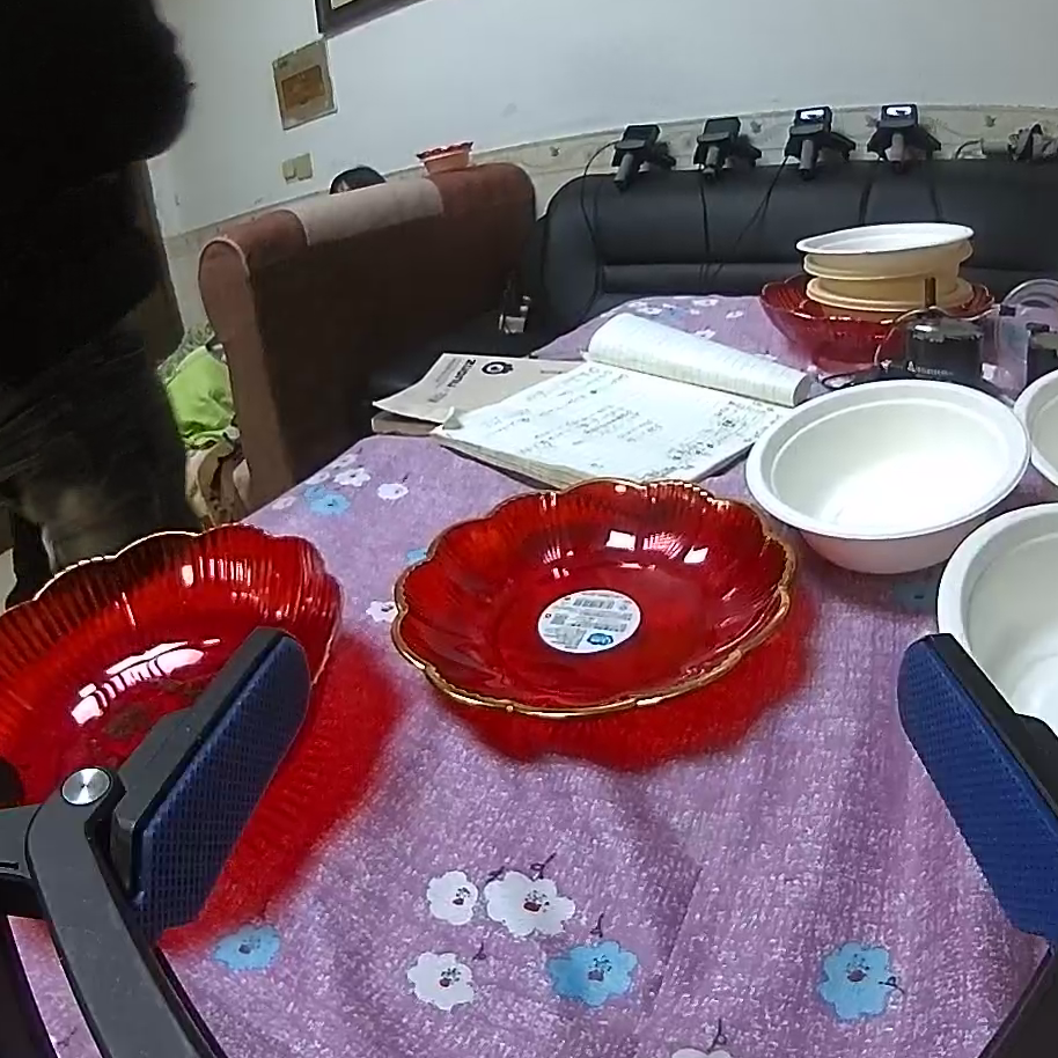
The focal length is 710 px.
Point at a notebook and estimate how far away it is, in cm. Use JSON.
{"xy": [659, 402], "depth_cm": 49.7}
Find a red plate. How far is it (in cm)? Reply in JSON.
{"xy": [588, 600], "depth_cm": 30.8}
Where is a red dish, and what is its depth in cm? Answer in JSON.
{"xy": [74, 673], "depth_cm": 24.7}
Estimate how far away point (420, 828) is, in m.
0.20
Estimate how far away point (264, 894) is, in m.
0.17
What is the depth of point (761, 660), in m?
0.26
